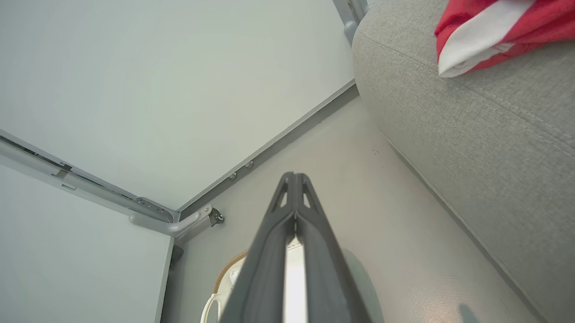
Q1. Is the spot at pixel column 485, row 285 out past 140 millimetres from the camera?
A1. yes

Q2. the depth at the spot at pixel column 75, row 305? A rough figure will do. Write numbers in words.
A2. five hundred sixteen millimetres

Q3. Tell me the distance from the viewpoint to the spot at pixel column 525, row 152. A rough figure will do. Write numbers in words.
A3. one hundred fifty-five millimetres

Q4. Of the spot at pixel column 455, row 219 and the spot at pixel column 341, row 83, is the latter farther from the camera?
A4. yes

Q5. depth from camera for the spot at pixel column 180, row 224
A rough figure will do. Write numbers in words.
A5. eight hundred forty millimetres

